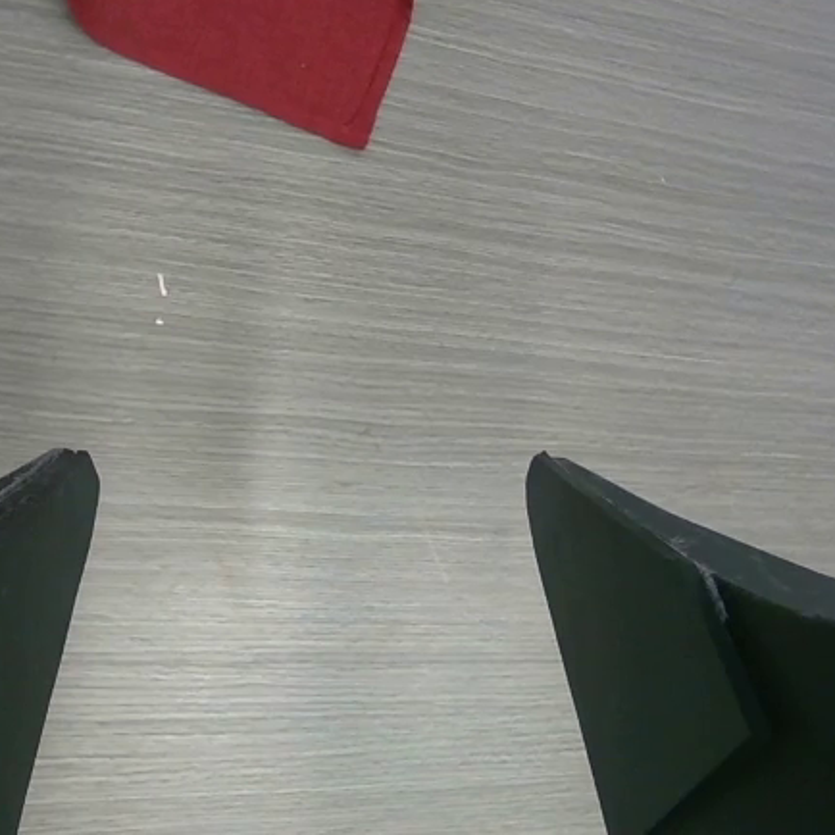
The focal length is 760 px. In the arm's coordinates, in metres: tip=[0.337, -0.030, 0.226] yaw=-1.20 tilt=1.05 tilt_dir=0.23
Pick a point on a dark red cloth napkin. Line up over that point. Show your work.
Dark red cloth napkin: at (272, 8)
Where the gripper would land: (200, 485)
Offset right in the image ≈ 0.028 m
Offset up in the image ≈ 0.241 m
Image right, in the arm's axes = (cos(yaw), sin(yaw)) = (cos(-1.20), sin(-1.20)) = (0.362, -0.932)
Image up, in the arm's axes = (-sin(yaw), cos(yaw)) = (0.932, 0.362)
Move = offset right · image right + offset up · image up = 0.028 · (0.362, -0.932) + 0.241 · (0.932, 0.362) = (0.235, 0.061) m
Target = tip + move = (0.337, -0.030) + (0.235, 0.061) = (0.572, 0.031) m
Length of the move = √(0.235² + 0.061²) = 0.243 m
Already lined up (within 0.02 m)? 0.243 ≥ 0.02, so no
